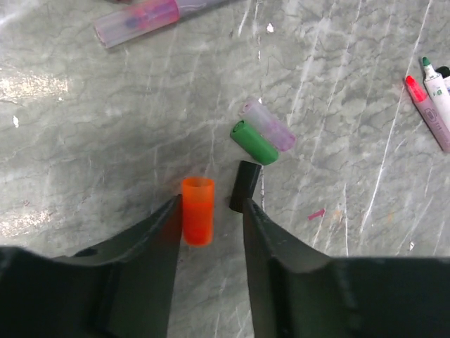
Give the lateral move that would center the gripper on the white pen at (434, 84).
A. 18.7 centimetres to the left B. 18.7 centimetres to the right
B
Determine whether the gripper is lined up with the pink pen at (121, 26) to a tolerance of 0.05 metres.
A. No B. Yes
A
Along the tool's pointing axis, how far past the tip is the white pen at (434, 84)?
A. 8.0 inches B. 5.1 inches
B
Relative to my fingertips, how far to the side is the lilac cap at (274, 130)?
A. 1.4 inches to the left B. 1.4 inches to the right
B
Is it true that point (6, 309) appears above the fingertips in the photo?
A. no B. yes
A
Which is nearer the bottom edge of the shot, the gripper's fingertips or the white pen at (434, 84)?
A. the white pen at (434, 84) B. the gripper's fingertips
B
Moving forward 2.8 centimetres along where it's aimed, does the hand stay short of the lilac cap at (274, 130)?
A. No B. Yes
B
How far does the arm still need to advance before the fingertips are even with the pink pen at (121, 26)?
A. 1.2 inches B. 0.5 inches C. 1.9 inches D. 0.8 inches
C
